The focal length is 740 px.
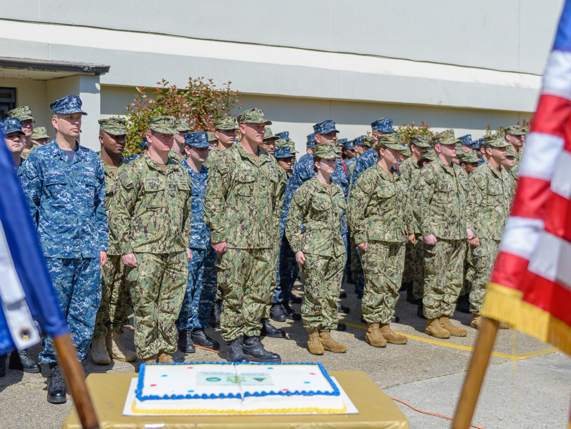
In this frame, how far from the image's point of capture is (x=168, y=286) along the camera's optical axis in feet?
20.9

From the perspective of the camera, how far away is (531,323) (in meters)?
2.32

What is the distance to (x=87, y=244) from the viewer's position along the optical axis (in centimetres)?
594

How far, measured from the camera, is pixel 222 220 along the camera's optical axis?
6906 millimetres

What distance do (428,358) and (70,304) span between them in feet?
11.7

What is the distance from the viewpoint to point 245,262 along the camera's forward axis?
693 centimetres

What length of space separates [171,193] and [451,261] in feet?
12.2

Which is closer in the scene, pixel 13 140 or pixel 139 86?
pixel 13 140

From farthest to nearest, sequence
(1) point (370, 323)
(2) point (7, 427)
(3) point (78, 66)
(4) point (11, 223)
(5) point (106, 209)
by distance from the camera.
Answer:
(3) point (78, 66) > (1) point (370, 323) > (5) point (106, 209) > (2) point (7, 427) > (4) point (11, 223)

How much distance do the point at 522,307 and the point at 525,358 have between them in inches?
219

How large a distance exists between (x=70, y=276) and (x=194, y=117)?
6.24 m

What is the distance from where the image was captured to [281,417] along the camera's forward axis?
317 centimetres

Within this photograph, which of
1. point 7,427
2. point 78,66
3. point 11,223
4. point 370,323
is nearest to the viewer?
point 11,223

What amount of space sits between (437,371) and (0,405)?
12.6 feet

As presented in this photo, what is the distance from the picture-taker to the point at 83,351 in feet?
19.8

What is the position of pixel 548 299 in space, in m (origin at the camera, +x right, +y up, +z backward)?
(0.83, -0.27, -2.34)

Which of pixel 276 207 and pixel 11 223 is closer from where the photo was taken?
pixel 11 223

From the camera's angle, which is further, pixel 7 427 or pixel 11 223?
pixel 7 427

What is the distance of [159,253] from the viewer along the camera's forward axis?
6.23 m

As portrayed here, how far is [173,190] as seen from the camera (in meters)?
6.44

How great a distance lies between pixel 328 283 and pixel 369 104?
11063 millimetres

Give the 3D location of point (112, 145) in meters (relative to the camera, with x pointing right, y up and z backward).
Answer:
(-1.69, 0.67, -7.16)

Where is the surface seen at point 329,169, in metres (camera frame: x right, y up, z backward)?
(0.45, 0.45, -7.40)
